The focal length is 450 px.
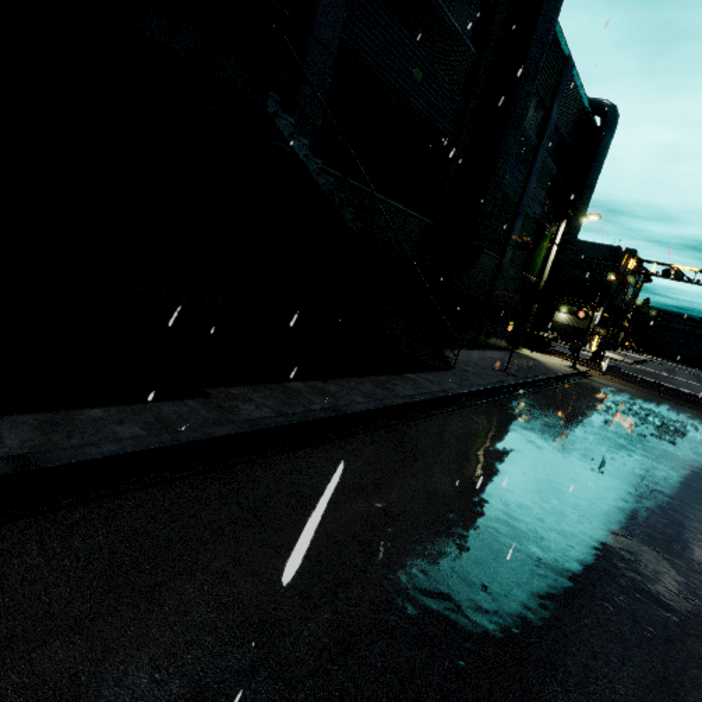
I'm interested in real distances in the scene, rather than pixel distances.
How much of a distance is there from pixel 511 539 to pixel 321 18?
11.4 m

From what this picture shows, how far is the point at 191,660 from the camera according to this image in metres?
3.23

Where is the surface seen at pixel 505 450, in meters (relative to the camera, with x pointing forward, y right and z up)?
(9.84, 3.42, -2.21)

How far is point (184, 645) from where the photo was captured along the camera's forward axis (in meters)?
3.33

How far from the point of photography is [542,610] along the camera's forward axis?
190 inches

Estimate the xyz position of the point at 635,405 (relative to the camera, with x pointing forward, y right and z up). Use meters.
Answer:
(21.94, 14.01, -2.72)

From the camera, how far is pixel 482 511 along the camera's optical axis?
6704 millimetres

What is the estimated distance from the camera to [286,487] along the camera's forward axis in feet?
19.3

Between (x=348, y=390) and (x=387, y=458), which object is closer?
(x=387, y=458)

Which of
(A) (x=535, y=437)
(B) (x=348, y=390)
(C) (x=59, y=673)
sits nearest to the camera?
(C) (x=59, y=673)

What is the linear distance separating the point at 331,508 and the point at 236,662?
8.11ft

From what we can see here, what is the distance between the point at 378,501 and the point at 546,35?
59.9ft

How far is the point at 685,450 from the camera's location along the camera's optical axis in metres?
14.9

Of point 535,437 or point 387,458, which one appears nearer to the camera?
point 387,458

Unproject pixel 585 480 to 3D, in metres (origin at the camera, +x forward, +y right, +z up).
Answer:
(9.26, 4.88, -2.72)

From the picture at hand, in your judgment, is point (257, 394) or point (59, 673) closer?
point (59, 673)

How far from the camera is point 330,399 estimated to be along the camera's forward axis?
9132 millimetres

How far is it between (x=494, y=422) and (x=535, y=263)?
1972 centimetres

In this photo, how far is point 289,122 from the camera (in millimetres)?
7571

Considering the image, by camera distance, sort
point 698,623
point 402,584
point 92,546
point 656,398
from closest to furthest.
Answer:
point 92,546
point 402,584
point 698,623
point 656,398

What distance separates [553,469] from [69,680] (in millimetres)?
8954

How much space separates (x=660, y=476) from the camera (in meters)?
11.0

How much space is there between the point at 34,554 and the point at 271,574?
6.66 ft
